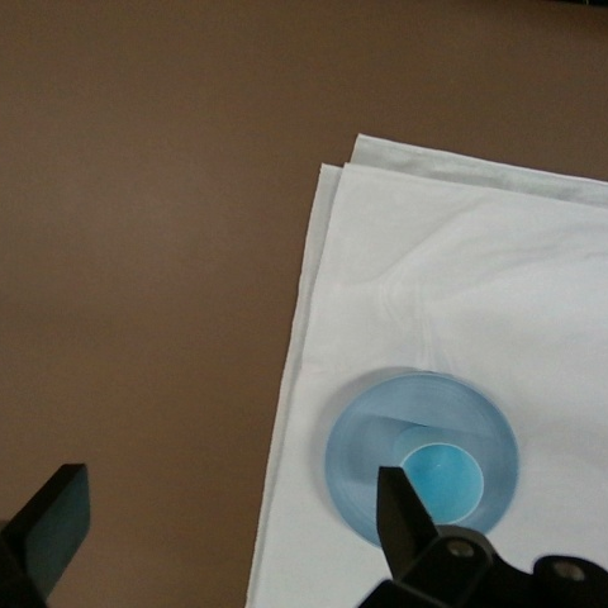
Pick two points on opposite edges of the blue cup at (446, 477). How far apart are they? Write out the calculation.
Real size ≈ 8.2 cm
Opposite edges: (427, 445), (468, 513)
Size in the image = √((468 − 427)² + (513 − 445)²) = 79 px
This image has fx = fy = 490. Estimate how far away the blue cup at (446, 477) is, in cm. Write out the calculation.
Distance = focal length × real size ÷ size in the image = 490 × 8.2 ÷ 79 = 50.9 cm
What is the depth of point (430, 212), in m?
0.501
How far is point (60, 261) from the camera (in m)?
0.551
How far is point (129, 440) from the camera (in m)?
0.560
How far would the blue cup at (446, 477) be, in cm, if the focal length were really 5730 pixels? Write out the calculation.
Distance = focal length × real size ÷ size in the image = 5730 × 8.2 ÷ 79 = 594.8 cm
